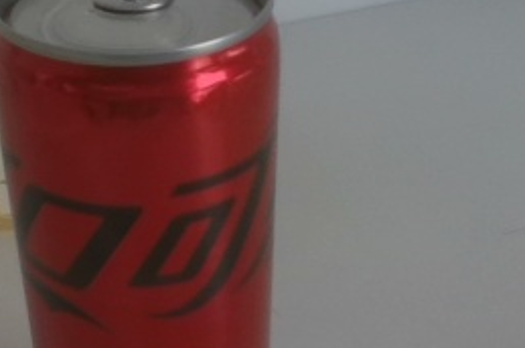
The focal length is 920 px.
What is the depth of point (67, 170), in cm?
16.7
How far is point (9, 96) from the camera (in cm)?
16.8
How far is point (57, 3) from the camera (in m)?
0.175
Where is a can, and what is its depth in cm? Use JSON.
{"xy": [134, 49], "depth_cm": 15.7}
